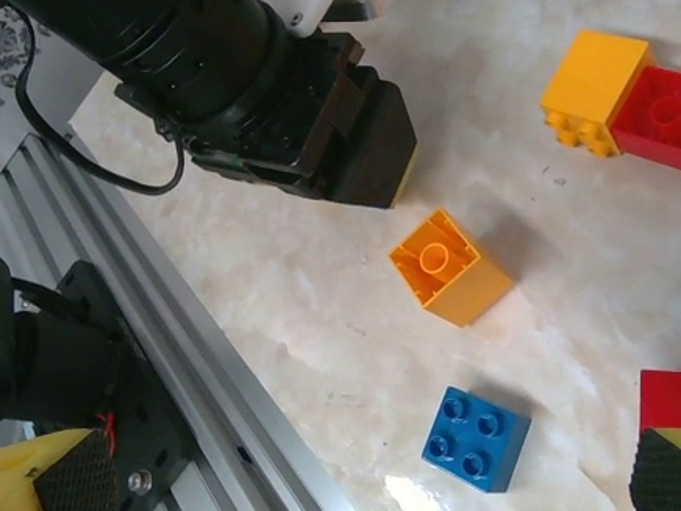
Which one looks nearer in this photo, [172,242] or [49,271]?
[172,242]

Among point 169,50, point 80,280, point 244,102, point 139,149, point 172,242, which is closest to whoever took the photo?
point 169,50

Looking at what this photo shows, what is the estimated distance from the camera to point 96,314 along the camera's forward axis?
431 millimetres

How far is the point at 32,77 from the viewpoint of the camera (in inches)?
23.00

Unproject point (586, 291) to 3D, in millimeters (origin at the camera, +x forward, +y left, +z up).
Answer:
(251, -103, -15)

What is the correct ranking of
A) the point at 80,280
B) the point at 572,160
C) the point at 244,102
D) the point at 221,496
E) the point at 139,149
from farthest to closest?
the point at 139,149, the point at 80,280, the point at 221,496, the point at 572,160, the point at 244,102

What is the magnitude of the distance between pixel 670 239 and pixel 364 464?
0.544 feet

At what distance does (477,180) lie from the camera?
0.979 ft

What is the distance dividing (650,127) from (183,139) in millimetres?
192

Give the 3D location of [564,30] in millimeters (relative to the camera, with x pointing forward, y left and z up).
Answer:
(295, -112, 112)

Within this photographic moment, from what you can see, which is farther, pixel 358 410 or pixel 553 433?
pixel 358 410

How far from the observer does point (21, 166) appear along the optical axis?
60.2 cm

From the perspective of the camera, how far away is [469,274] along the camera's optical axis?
9.57 inches

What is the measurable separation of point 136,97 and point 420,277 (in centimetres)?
13.2

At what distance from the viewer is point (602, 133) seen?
246mm

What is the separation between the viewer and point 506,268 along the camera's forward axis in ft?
0.905

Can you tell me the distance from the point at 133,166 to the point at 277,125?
0.281 meters

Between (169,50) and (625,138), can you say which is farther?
(625,138)

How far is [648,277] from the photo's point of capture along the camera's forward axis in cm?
23.8

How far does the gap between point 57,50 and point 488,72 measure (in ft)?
1.468

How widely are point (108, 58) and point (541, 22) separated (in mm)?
212

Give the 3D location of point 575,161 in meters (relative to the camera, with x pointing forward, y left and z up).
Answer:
(0.272, -0.107, 0.043)

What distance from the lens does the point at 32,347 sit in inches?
13.81
